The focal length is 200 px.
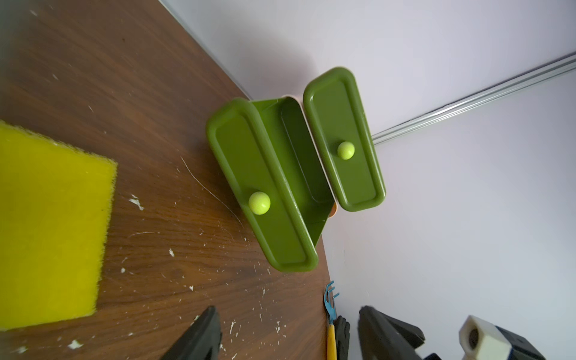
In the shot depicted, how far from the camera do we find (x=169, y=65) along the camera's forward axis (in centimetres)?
30.1

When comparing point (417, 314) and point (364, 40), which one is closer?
point (364, 40)

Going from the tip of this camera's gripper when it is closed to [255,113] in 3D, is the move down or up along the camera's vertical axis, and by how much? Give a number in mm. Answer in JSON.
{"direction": "up", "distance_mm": 124}

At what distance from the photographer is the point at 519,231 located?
1.853 ft

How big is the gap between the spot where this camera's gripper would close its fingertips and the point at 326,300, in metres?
0.571

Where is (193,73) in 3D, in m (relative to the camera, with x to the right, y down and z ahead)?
(-0.161, -0.194, 0.344)

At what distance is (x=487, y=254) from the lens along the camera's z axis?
1.908ft

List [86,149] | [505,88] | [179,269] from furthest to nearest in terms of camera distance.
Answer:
1. [505,88]
2. [179,269]
3. [86,149]

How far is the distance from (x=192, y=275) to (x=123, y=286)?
0.070 metres

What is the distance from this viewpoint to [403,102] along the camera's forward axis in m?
0.638

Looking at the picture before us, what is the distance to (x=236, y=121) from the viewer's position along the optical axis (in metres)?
0.200

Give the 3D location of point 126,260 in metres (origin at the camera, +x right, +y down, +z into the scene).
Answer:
(-0.148, 0.056, 0.185)

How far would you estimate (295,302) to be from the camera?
0.436 m

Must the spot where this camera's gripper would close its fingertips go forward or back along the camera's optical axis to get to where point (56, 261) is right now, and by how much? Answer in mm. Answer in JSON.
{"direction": "forward", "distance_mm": 38}

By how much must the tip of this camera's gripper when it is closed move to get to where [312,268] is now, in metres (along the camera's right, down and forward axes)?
(0.030, 0.033, 0.150)

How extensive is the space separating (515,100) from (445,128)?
0.594 feet

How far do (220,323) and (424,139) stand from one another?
0.772 metres

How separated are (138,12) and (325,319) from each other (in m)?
0.692

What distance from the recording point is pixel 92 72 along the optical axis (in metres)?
0.205

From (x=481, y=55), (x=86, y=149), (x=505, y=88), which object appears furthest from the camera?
(x=505, y=88)

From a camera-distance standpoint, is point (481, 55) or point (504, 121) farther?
point (504, 121)

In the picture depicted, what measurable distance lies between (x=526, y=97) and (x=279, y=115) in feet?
2.516

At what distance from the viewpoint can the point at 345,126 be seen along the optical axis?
28.3cm

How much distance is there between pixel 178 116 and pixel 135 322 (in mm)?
237

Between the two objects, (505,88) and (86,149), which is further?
(505,88)

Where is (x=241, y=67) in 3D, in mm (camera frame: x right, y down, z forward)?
(-104, -263, 448)

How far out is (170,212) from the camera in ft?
0.776
